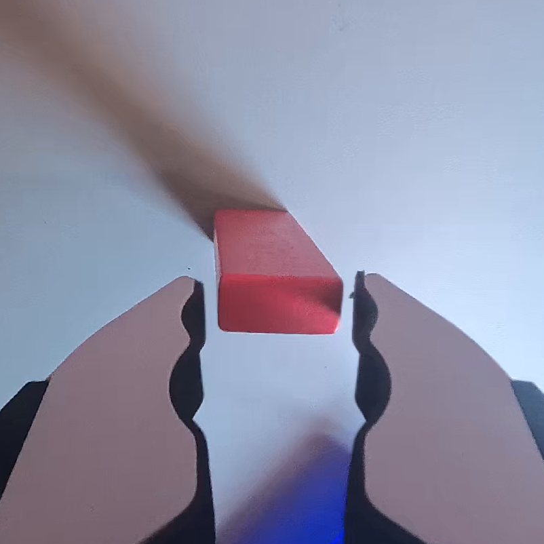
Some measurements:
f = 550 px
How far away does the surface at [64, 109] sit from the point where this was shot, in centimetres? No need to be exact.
about 20 centimetres
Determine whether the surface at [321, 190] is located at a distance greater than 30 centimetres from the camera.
no
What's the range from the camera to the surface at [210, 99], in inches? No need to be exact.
about 8 inches
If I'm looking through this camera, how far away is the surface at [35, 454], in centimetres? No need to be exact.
about 8 centimetres
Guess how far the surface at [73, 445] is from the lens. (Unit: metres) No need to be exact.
about 0.08 metres
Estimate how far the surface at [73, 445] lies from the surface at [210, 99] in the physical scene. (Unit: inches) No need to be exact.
about 6 inches
